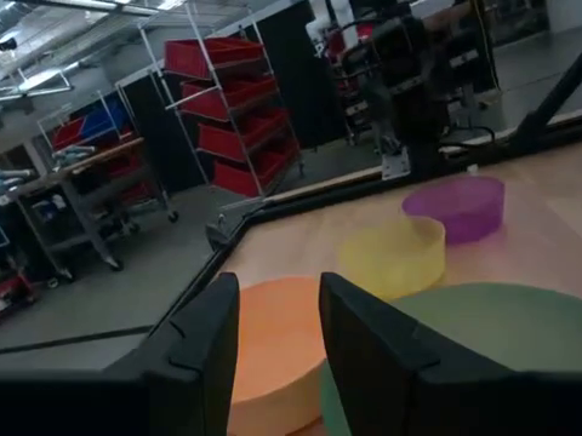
### From the gripper's perspective, how far above or below its aim is the orange bowl at pixel (270,351)? In m, please. A rough figure will do.
0.21 down

### How far forward, along the gripper's axis, is the orange bowl at pixel (270,351) from the tips of the jaws? In m, please. A rough figure will do. Number only.
0.24

